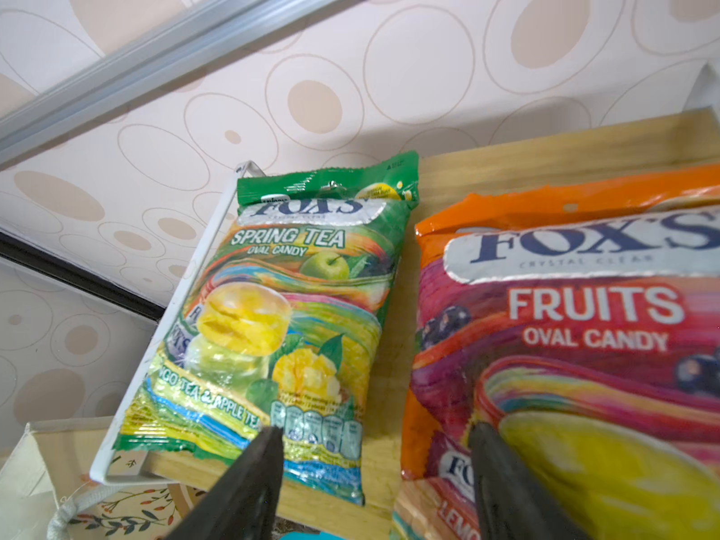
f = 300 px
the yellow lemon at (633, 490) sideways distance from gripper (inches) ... 2.5 right
